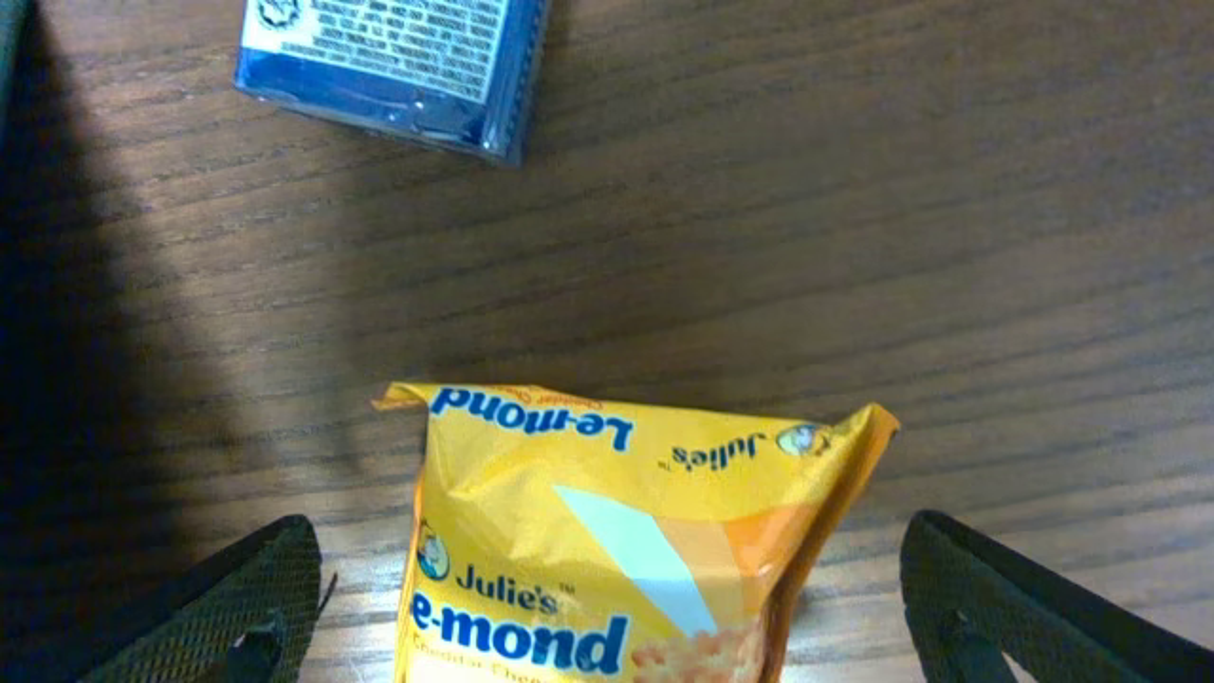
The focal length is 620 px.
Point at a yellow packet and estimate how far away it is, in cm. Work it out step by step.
Position in the image: (626, 522)
Edges: (414, 533), (829, 533)
Apparent size = 829 - 414 = 415 px
True size ≈ 5.9 cm
Depth = focal length * true size / apparent size = 620 * 5.9 / 415 = 8.8 cm
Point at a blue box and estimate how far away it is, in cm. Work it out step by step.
Position in the image: (414, 69)
Edges: (243, 34), (533, 83)
Apparent size = sqrt((533 - 243)^2 + (83 - 34)^2) = 294 px
True size ≈ 3.9 cm
Depth = focal length * true size / apparent size = 620 * 3.9 / 294 = 8.2 cm
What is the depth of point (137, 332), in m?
0.11
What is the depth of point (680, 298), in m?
0.10
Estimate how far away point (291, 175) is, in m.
0.11
